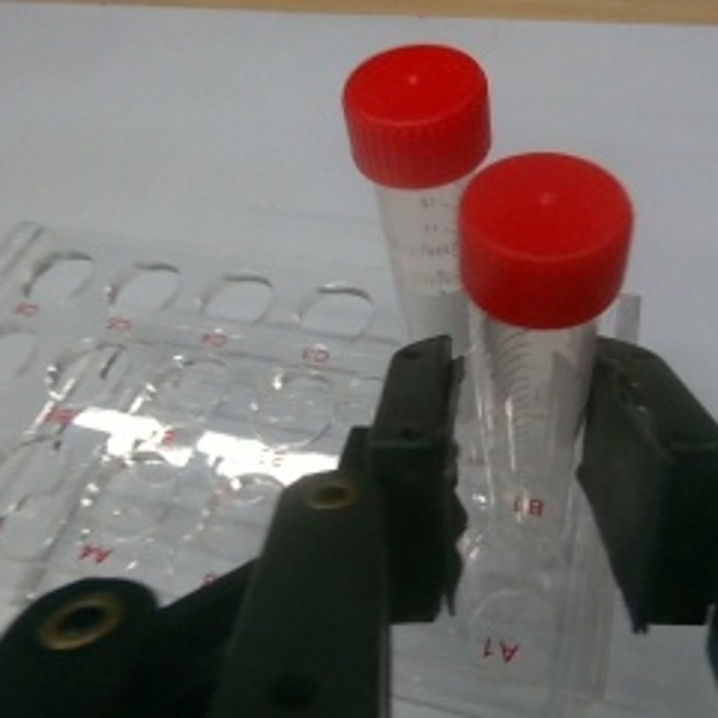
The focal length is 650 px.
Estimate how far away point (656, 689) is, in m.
0.16
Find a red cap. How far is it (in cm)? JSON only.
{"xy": [417, 91], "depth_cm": 8.9}
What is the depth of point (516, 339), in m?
0.07
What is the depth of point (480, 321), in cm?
6.7
